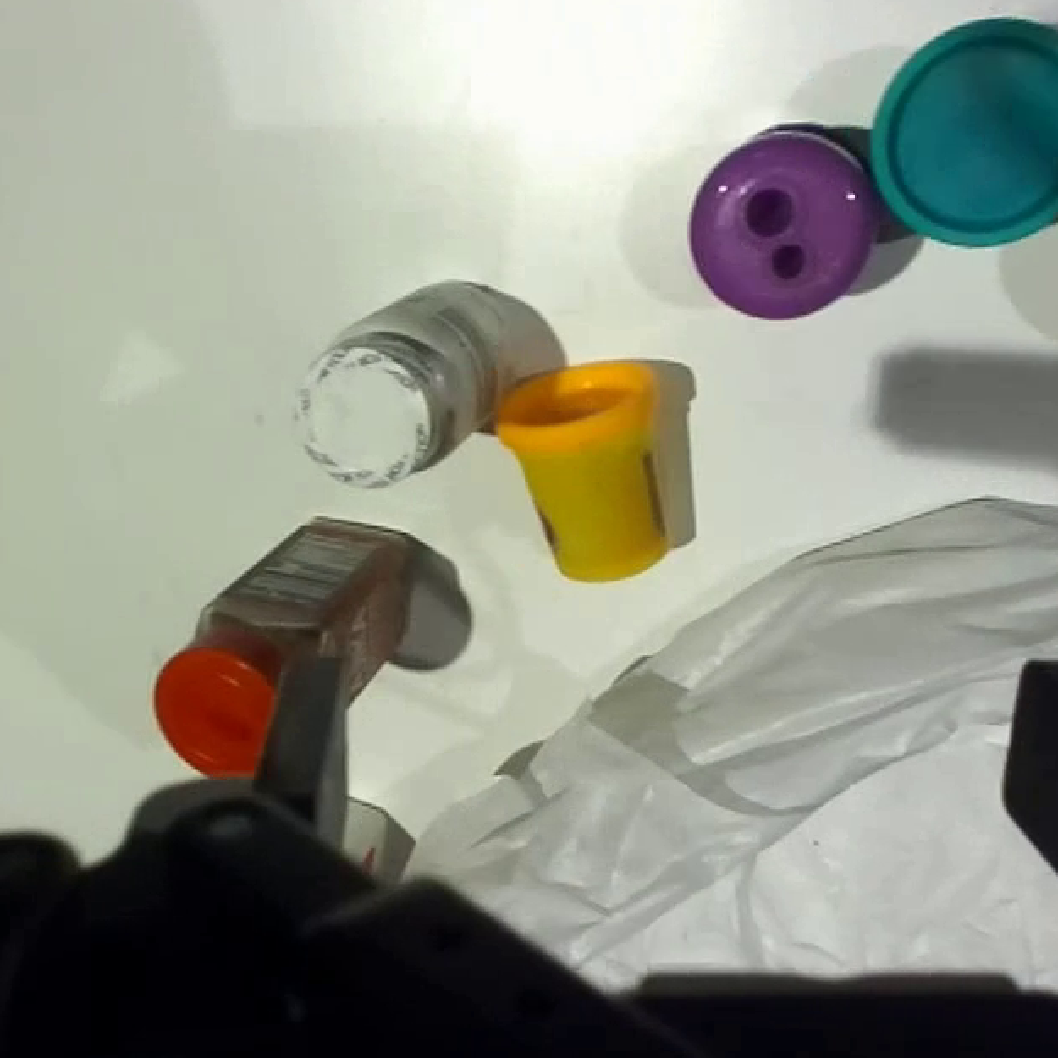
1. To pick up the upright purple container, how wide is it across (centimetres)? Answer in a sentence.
To fit around the upright purple container, the fingers should spread 4.6cm.
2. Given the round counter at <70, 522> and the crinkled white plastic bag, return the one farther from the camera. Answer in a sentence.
Looking at the round counter and the crinkled white plastic bag, the one further back is the round counter.
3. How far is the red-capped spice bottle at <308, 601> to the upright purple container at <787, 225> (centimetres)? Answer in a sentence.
distance from the red-capped spice bottle at <308, 601> to the upright purple container is roughly 17.1cm
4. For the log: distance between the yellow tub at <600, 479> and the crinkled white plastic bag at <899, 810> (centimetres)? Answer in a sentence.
distance from the yellow tub to the crinkled white plastic bag is roughly 15.9cm
